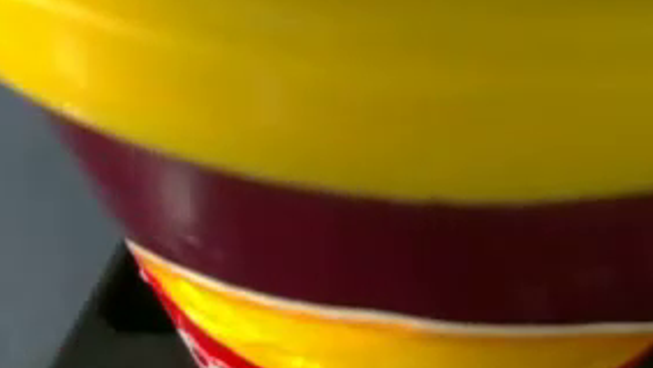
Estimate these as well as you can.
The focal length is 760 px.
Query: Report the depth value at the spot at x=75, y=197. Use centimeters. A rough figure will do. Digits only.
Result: 28
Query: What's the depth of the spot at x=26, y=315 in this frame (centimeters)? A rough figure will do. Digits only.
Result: 26
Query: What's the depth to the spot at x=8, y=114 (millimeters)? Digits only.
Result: 299
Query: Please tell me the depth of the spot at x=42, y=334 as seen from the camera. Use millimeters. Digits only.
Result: 254
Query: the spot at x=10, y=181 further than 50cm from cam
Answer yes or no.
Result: No.
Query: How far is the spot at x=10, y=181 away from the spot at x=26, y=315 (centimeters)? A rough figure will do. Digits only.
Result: 5
